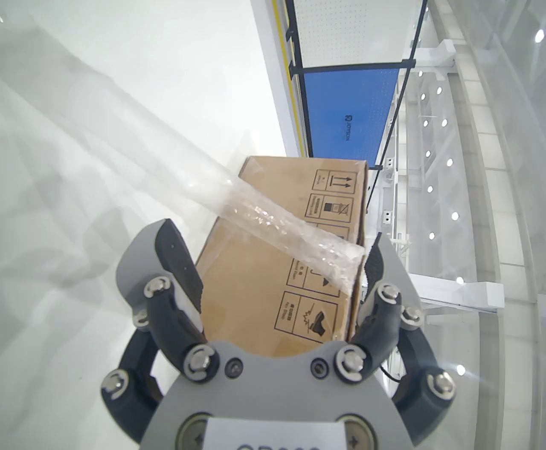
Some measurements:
The distance between the lens and the spot at (306, 316) is 17.0 centimeters.
The estimated depth of the spot at (334, 197) from the camera is 23.0 centimeters.
In this photo, of the spot at (172, 239) and the spot at (219, 300), the one closer to the camera is the spot at (172, 239).
The range from the camera to the spot at (87, 377) is 13.1 centimeters.
The spot at (297, 146) and the spot at (62, 115) differ in depth, and the closer of them is the spot at (62, 115).
distance from the spot at (219, 300) to the spot at (297, 146) is roughly 265.8 centimeters
